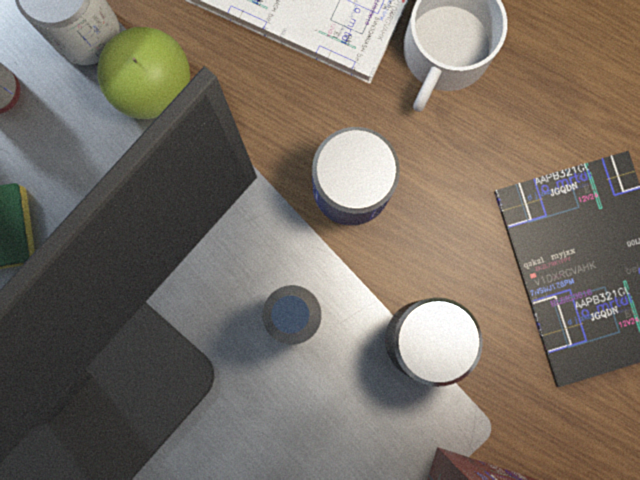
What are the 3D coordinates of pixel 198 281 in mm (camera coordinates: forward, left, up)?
(906, 115, -39)

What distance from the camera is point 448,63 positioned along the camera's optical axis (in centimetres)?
92.1

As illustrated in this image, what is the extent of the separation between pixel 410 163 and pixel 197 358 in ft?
0.896

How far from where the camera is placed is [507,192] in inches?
35.53

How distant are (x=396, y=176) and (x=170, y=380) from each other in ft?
0.938

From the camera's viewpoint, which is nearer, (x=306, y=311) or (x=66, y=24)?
(x=306, y=311)

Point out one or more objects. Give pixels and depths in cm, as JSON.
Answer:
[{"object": "mug", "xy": [452, 43], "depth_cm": 92.3}, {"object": "can", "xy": [354, 175], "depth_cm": 80.4}]

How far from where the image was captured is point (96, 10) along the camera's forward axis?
0.831 m

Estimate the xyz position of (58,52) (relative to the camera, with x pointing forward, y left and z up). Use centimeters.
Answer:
(90.0, 24.6, 17.6)

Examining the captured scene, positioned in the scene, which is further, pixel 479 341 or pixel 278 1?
pixel 278 1

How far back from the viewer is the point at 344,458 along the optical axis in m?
0.892

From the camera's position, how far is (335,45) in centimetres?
90.1

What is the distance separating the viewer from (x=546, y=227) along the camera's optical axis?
90.0 centimetres

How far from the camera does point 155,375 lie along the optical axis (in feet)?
2.913

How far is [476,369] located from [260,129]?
0.307 m

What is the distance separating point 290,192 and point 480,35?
238mm

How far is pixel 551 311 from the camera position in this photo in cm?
89.3

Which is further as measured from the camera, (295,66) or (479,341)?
(295,66)
